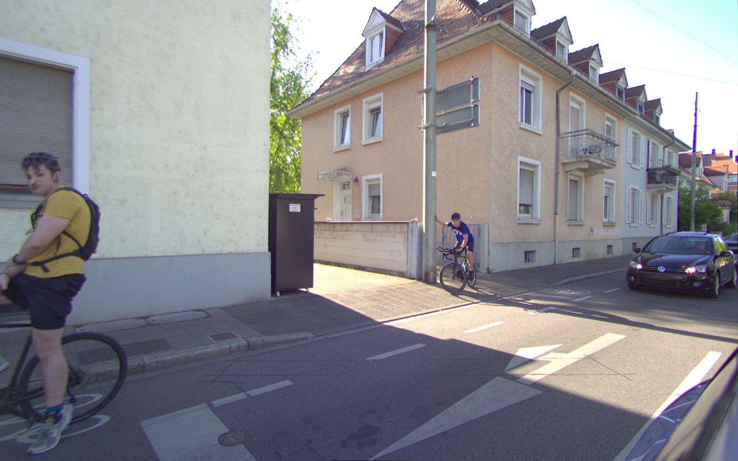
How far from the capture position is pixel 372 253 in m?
11.3

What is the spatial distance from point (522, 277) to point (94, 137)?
1054 cm

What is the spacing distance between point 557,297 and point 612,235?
13.6 meters

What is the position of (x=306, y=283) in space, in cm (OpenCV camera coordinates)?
(-118, 113, 779)

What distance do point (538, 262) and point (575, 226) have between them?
3.67 meters

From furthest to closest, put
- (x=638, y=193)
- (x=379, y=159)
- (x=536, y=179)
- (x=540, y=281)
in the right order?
(x=638, y=193), (x=379, y=159), (x=536, y=179), (x=540, y=281)

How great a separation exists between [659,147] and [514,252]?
19.5 meters

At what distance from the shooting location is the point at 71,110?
5.41 m

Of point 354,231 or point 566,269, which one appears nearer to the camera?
point 354,231

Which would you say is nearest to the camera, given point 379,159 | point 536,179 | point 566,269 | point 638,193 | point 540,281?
point 540,281

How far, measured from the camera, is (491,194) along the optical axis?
39.8 feet

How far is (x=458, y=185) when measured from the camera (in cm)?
1306

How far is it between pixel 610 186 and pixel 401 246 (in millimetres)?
15004

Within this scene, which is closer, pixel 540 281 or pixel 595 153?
pixel 540 281

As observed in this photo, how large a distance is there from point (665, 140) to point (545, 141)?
1747 centimetres

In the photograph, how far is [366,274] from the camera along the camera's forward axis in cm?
1056

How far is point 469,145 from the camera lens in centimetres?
1274

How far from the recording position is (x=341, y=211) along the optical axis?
18.6 metres

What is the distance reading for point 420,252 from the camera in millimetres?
9936

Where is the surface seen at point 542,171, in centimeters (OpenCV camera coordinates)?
(668, -197, 1427)

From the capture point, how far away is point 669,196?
26.0 metres

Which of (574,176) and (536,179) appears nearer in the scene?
(536,179)

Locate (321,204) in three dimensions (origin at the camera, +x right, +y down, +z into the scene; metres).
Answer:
(-2.15, -1.07, 19.47)
